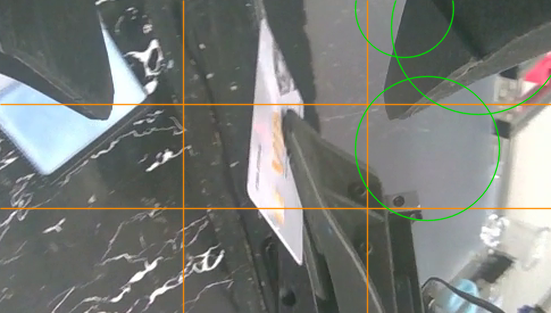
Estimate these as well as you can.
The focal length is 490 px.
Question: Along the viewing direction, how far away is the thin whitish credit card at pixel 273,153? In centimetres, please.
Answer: 18.2 cm

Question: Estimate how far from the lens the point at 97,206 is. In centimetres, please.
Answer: 39.2 cm

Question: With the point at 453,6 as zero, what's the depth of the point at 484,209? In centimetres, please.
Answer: 83.9 cm

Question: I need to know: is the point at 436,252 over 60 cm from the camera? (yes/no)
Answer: yes

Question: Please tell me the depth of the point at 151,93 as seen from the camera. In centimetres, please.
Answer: 39.4 cm

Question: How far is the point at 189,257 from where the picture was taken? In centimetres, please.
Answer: 48.1 cm

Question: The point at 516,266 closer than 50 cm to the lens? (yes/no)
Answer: no

